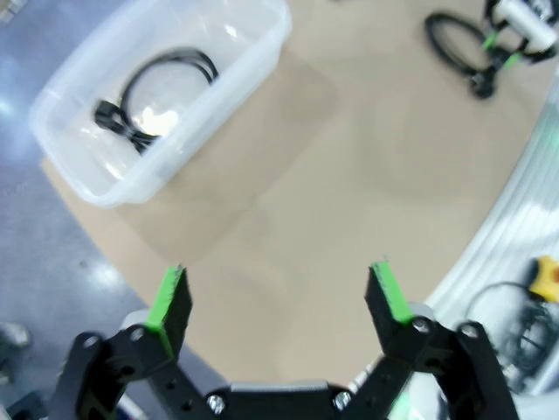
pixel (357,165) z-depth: 16.4 in
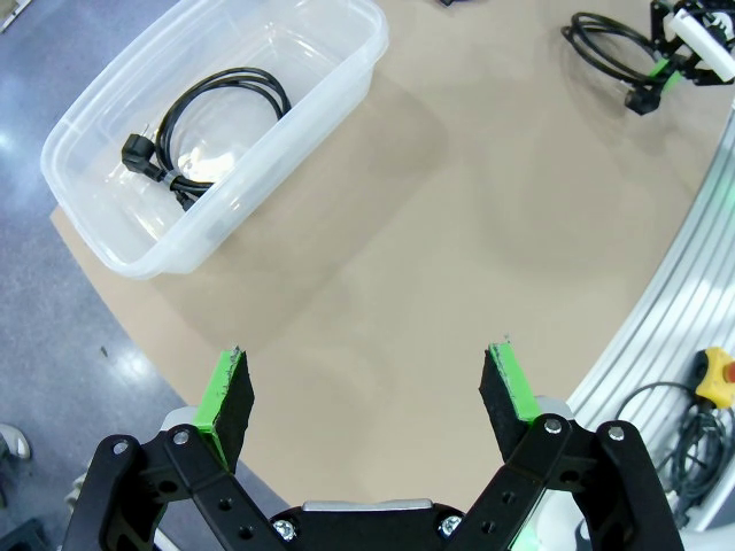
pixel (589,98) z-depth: 17.1 in
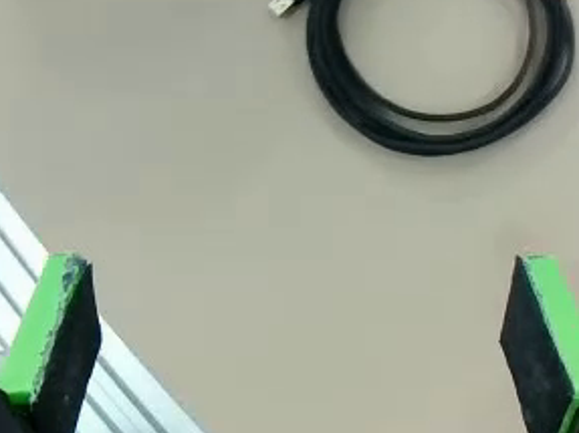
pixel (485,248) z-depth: 15.9 in
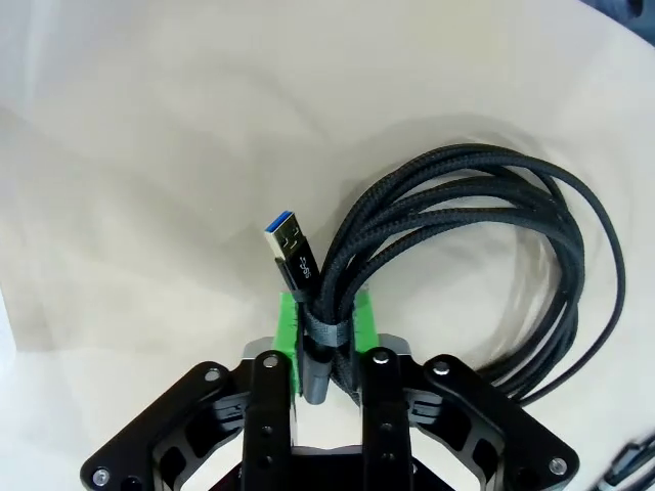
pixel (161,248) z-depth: 5.7 in
